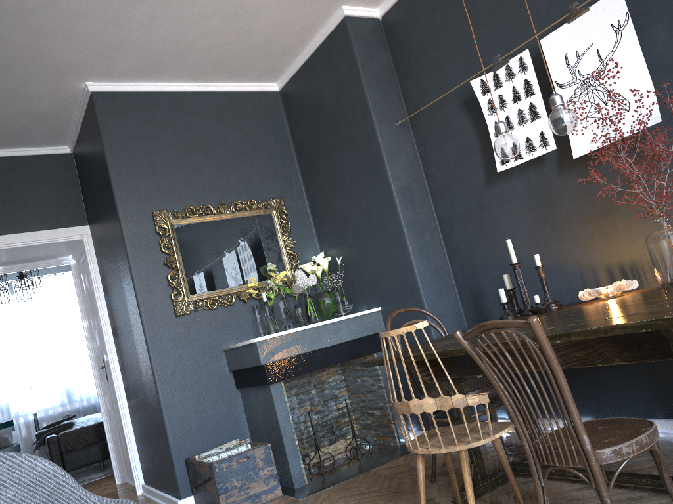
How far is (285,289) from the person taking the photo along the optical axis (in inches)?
174

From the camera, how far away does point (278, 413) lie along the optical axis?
368cm

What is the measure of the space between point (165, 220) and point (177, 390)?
1.19 metres

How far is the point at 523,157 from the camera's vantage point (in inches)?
125

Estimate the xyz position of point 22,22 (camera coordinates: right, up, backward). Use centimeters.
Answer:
(-176, 134, -327)

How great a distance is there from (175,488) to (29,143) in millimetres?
3024

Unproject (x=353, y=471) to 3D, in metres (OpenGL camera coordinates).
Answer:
(0.11, -1.33, -3.69)

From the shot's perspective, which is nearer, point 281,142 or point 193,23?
point 193,23

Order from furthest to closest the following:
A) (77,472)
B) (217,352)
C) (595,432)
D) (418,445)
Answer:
(77,472)
(217,352)
(418,445)
(595,432)

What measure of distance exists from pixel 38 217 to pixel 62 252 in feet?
2.39

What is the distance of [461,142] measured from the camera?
12.1ft

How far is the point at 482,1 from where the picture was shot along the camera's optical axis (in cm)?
337

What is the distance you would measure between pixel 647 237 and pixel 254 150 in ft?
10.0

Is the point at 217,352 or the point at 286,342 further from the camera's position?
the point at 217,352

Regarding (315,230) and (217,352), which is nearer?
(217,352)

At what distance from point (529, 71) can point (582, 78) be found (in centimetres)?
32

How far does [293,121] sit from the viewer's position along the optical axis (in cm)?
479

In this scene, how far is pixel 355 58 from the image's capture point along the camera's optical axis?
3.97 m

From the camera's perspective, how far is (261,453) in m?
3.53

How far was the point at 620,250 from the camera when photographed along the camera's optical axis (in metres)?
2.91

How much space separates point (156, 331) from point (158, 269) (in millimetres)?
431

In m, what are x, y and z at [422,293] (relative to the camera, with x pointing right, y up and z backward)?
(0.56, -0.21, -3.78)

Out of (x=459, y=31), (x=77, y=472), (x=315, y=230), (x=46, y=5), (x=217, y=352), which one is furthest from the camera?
(x=77, y=472)
